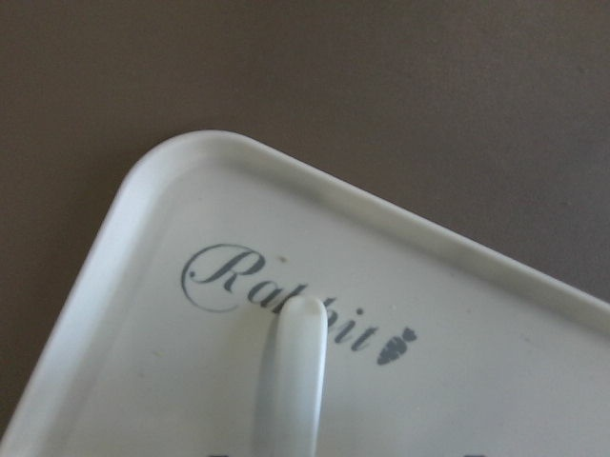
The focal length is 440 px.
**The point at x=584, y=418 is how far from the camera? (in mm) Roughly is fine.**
Its depth is about 159 mm.

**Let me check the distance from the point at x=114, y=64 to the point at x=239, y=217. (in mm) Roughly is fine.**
Roughly 76 mm in a straight line.

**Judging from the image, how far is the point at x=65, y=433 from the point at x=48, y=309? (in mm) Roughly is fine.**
It comes to 46 mm.

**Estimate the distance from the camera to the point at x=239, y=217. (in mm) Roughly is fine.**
I'd estimate 163 mm.

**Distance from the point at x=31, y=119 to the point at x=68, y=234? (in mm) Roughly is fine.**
roughly 47 mm

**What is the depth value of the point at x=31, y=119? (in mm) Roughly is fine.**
168 mm.

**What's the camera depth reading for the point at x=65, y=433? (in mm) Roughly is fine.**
Close to 162 mm.

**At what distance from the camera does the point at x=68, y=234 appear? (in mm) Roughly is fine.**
That's 167 mm.

